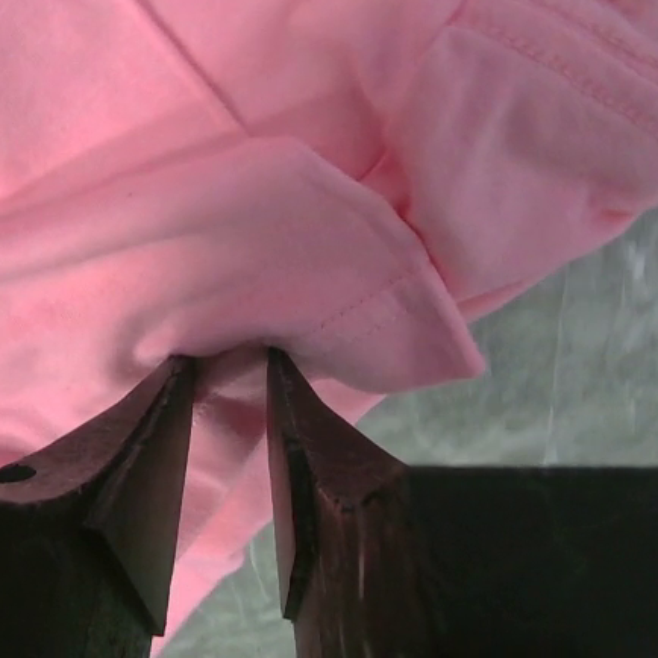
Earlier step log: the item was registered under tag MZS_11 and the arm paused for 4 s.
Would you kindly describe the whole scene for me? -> A soft pink garment with stitched hems lies in loose folds on a greyish-green surface with faint pale marks. The two dark, tapered jaws of a gripper reach in from the bottom of the view, with their tips at a fold of the fabric.
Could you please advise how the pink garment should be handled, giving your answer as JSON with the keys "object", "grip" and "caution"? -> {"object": "pink garment", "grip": "pinch a fold of the fabric gently but securely", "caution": "lift slowly and avoid snagging or stretching the cloth"}
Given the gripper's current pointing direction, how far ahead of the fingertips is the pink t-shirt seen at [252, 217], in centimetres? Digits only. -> 1.1
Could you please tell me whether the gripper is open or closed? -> Partly open
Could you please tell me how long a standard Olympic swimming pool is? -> 50 metres
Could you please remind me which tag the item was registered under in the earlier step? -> The item was registered under the tag MZS_11.
